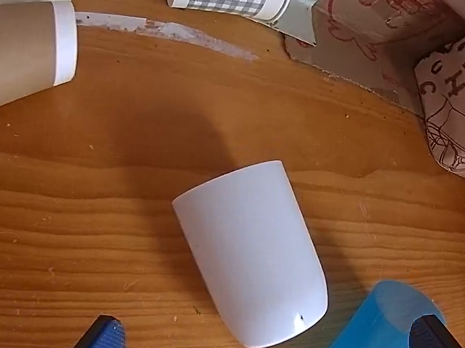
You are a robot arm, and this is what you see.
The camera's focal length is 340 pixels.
### If a push sent the white cup at column 252, row 252 sliding away from the brown-sleeved paper cup at column 4, row 53, which direction would it head from the camera's viewpoint, left or right?
Right

### Would a block dropped immediately to the image-right of the white cup at column 252, row 252 crowd the space between the white cup at column 252, row 252 and the brown-sleeved paper cup at column 4, row 53?
No

### A horizontal line sweeps down the photo from the top edge. Which of the white cup at column 252, row 252 or the brown-sleeved paper cup at column 4, row 53 does it touch first?
The brown-sleeved paper cup

